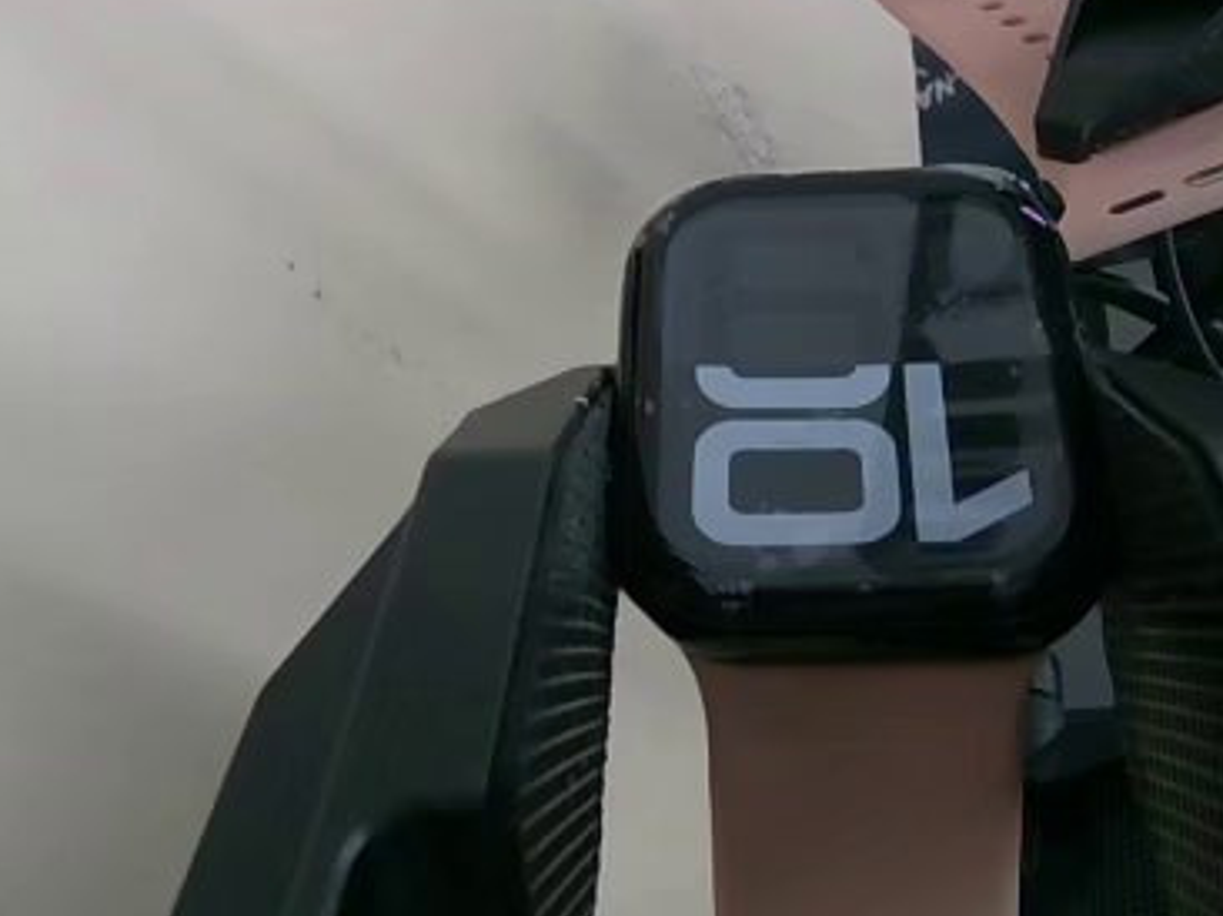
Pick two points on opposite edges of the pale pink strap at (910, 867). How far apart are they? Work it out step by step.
True size ≈ 2.1 cm
Edge pixels: (716, 867), (1017, 867)
Size in pixels = 1017 − 716 = 301 px
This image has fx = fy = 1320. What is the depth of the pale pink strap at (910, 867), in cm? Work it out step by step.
Depth = focal length × true size / size in pixels = 1320 × 2.1 / 301 = 9.2 cm
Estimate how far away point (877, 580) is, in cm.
8.4
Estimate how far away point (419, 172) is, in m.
0.193
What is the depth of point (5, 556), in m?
0.124
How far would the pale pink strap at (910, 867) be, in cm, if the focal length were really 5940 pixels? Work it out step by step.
Depth = focal length × true size / size in pixels = 5940 × 2.1 / 301 = 41.4 cm
